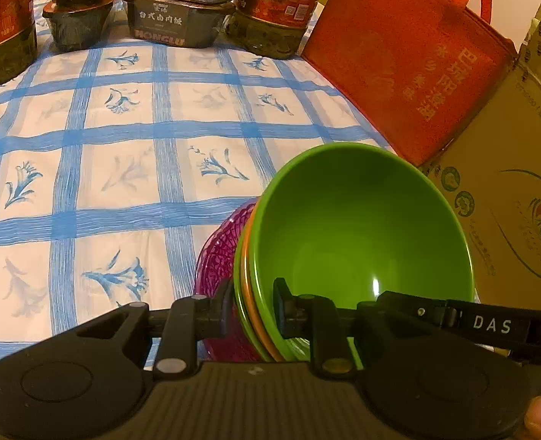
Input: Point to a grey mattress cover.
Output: No grey mattress cover visible
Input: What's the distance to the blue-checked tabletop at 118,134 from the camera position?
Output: ~282 millimetres
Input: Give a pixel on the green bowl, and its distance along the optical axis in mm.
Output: 357,226, 201 millimetres
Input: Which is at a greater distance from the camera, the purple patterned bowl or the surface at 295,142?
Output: The surface at 295,142
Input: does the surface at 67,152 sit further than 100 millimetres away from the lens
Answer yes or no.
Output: Yes
